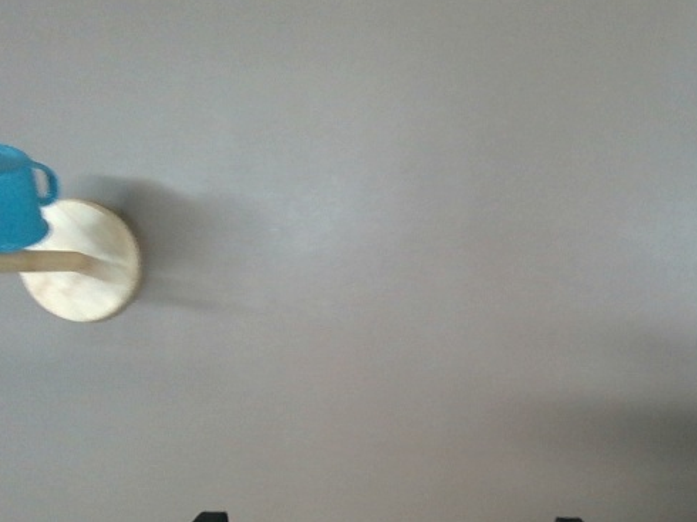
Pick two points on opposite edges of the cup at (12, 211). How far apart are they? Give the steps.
Actual span ≈ 8.5 cm
Edges: (12, 148), (12, 251)
Span in pixels = 251 - 148 = 103 px
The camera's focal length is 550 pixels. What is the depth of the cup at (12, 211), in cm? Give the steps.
Distance = focal length × actual span / span in pixels = 550 × 8.5 / 103 = 45.4 cm
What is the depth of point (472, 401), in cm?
59.3
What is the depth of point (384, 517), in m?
0.62
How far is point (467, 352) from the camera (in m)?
0.59
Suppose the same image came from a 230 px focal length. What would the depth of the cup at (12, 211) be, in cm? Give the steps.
Distance = focal length × actual span / span in pixels = 230 × 8.5 / 103 = 19.0 cm
